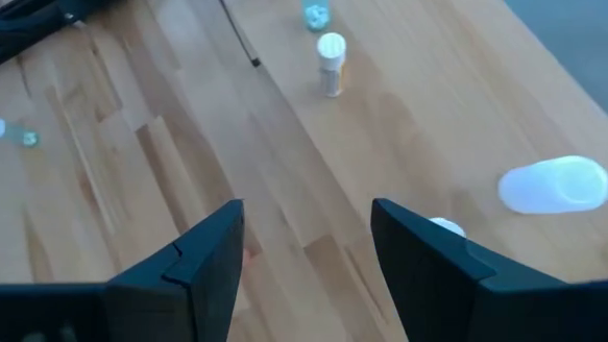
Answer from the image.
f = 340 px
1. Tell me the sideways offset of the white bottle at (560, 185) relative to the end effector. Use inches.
Best guess: 5.9in to the right.
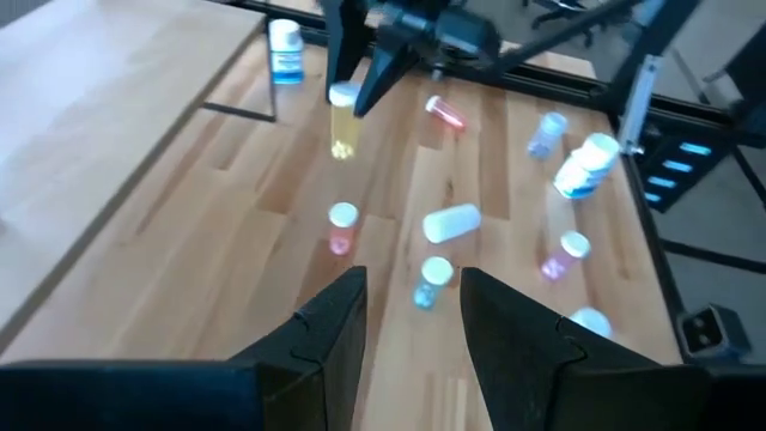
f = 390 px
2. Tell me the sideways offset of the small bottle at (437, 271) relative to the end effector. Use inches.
Best guess: 1.4in to the right.
